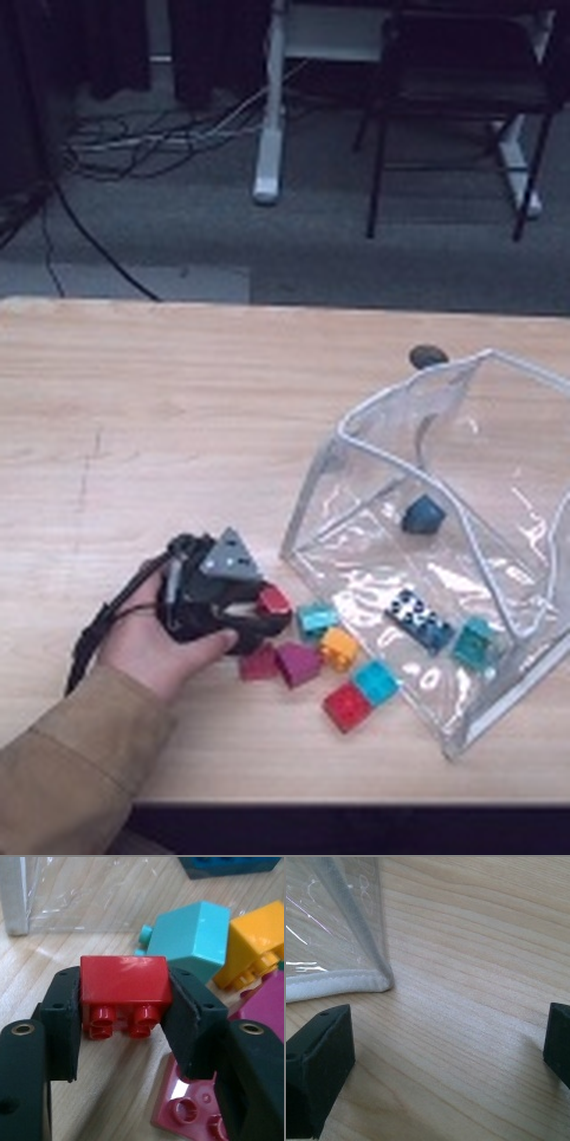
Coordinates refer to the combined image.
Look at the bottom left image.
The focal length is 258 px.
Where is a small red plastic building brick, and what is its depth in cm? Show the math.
Location: (124, 994)
Endpoints: (80, 997), (172, 997)
Size in pixels = 172 - 80 = 92 px
True size ~ 3.1 cm
Distance = focal length * true size / size in pixels = 258 * 3.1 / 92 = 8.7 cm
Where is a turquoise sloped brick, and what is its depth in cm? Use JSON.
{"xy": [193, 937], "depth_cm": 10.3}
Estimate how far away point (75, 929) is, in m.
0.14
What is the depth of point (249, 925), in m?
0.11
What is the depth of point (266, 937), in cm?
10.7
